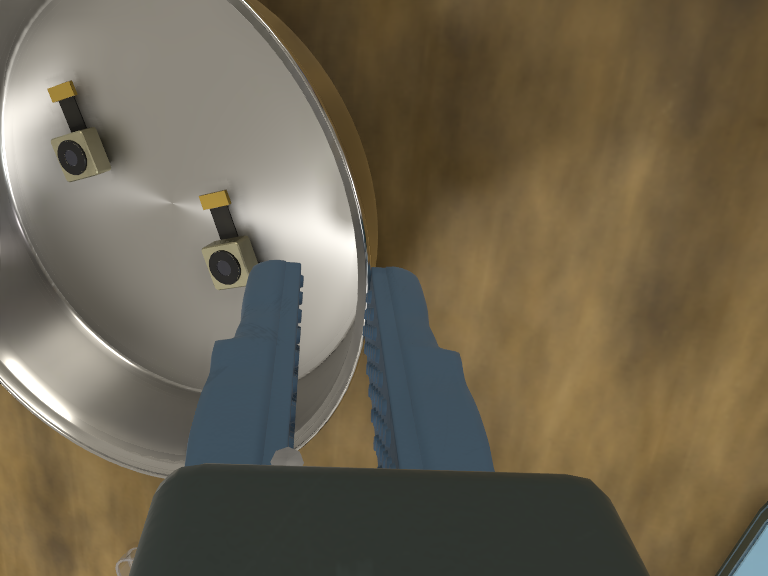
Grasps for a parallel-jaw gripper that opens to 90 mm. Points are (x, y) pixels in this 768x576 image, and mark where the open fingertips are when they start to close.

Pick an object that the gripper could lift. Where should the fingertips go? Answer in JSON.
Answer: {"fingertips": [[46, 165], [134, 139]]}

